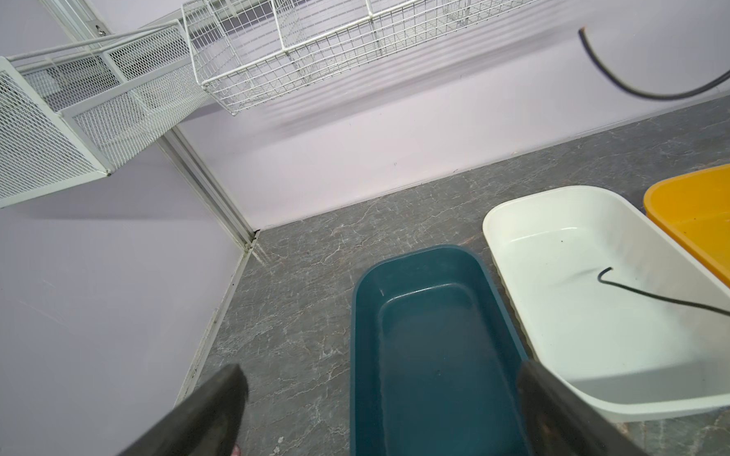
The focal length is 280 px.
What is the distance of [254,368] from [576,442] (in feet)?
1.397

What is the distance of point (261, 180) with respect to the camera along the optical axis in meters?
0.631

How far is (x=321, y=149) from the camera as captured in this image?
586mm

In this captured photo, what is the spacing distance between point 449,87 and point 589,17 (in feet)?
0.802

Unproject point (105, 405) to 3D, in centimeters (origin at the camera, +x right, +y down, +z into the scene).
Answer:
(-33.3, 21.3, 37.4)

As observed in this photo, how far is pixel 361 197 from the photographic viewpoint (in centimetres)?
63.7

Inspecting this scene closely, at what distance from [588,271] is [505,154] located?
0.313 metres

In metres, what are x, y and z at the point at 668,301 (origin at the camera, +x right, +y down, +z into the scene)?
(0.311, 0.071, 0.272)

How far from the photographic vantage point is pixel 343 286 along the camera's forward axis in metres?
0.462

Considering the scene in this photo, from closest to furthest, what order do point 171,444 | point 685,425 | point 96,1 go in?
point 171,444 < point 685,425 < point 96,1

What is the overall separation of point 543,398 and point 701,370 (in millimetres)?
306

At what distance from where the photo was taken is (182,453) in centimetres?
7.0

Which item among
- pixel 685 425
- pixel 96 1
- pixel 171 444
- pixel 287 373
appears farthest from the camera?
pixel 96 1

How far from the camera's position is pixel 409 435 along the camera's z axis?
0.928 feet

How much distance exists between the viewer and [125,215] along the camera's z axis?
457 mm

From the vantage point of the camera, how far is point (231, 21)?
443 mm

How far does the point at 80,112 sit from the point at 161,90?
0.382 feet

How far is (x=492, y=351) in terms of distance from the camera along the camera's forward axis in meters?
0.309

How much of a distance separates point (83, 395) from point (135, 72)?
1.452ft

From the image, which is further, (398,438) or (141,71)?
(141,71)

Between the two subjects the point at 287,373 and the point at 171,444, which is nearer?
the point at 171,444

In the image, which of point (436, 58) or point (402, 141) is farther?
point (402, 141)

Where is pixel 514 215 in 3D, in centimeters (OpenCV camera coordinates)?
(21.1, -1.6, 38.1)
